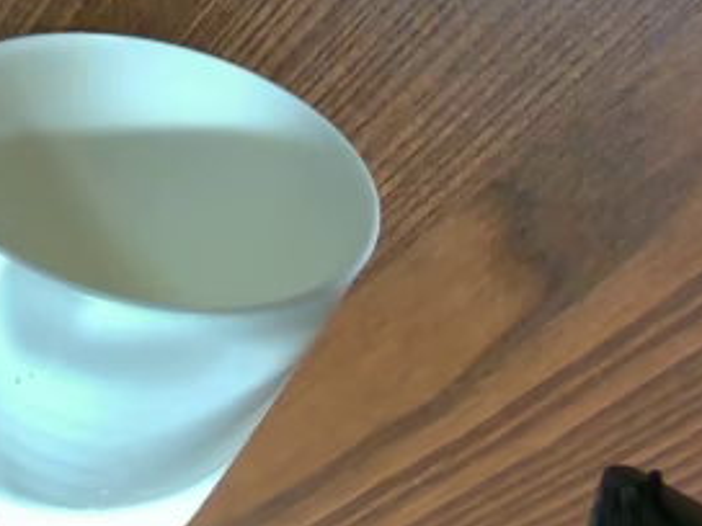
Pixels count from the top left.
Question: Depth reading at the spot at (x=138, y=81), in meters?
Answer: Somewhere near 0.150 m.

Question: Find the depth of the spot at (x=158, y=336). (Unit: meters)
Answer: That's 0.109 m.

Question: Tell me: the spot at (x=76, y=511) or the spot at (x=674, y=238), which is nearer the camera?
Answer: I'd say the spot at (x=76, y=511).

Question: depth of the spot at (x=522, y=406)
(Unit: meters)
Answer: That's 0.235 m.

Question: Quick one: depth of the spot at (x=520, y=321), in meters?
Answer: Its depth is about 0.218 m.

